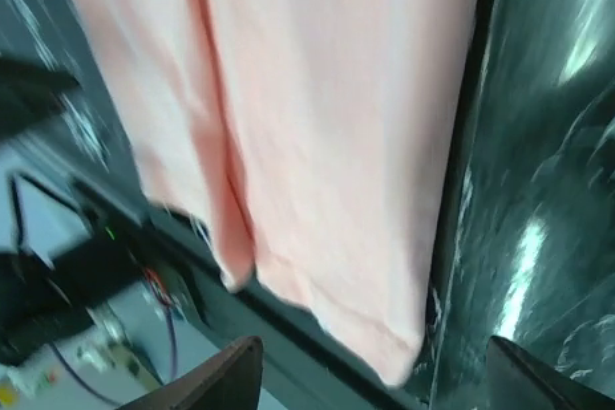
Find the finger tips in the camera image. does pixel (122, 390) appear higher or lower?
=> lower
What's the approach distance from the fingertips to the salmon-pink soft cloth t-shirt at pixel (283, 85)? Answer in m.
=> ~0.097 m
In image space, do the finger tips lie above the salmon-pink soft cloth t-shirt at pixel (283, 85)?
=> no
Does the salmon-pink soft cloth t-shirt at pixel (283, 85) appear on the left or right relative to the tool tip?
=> left
